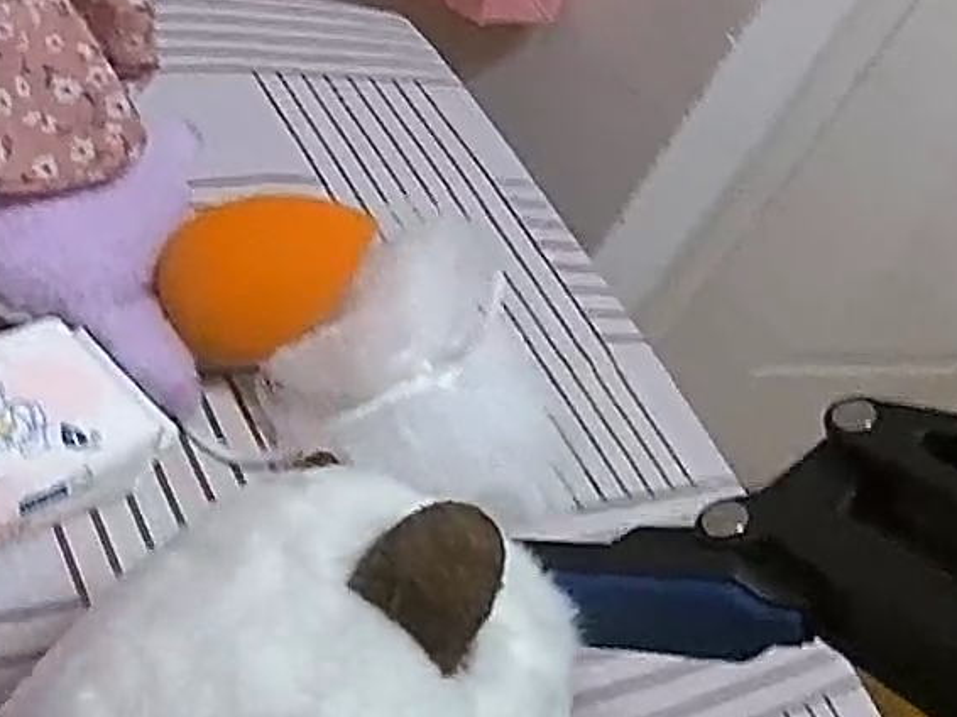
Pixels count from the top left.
Q: If the orange sponge were pushed straight away from the purple plush, which way would it move from the camera's view, left or right?
A: right
Q: A mislabeled point sits on the purple plush although it was supposed to mark the orange sponge. Is the mistake an offset to the right or left?
A: left
